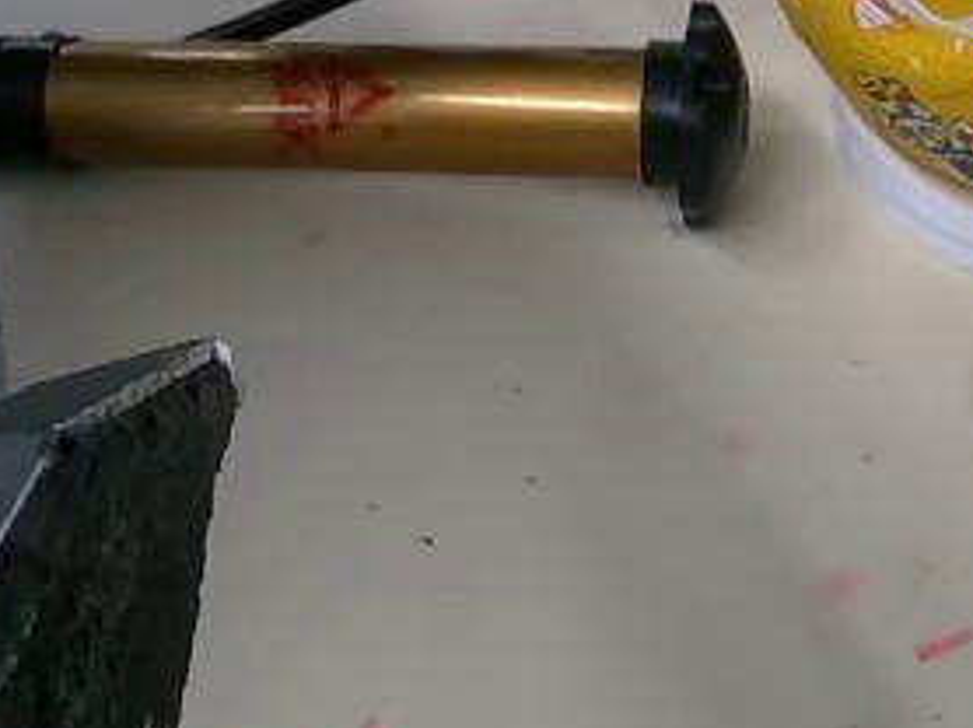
From the camera, how far is the black fitting seen at 691,78? Round it.

28 centimetres.

Looking at the black fitting seen at 691,78, how wide is it? Round it.

2 centimetres.

How long do you think the black fitting seen at 691,78 is? Round it.

5 centimetres.

